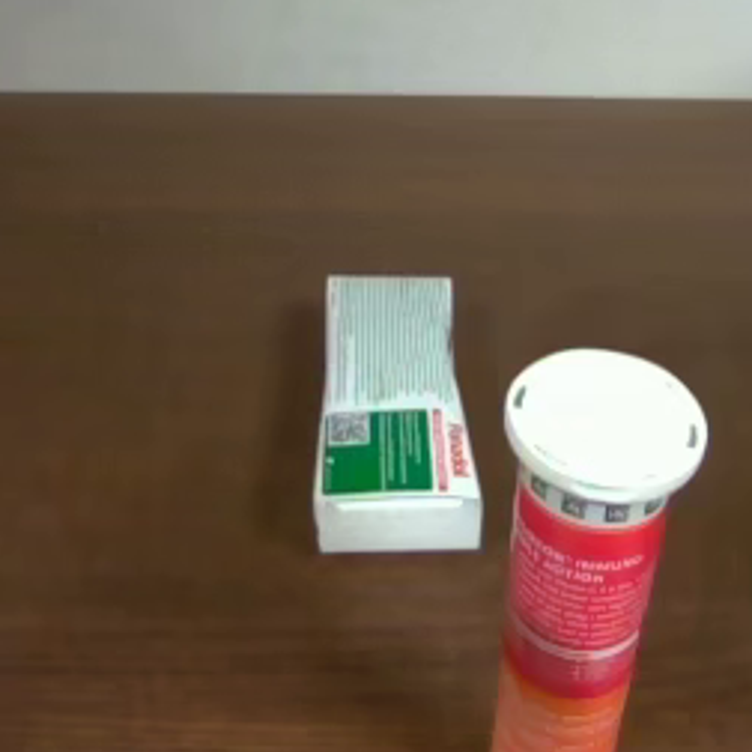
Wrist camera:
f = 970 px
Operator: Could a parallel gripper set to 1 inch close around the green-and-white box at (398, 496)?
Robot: No
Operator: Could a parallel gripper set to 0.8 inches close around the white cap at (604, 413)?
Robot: No
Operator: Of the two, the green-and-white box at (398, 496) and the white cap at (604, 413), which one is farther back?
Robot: The green-and-white box
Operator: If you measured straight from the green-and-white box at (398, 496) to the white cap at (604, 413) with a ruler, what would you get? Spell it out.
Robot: Six inches
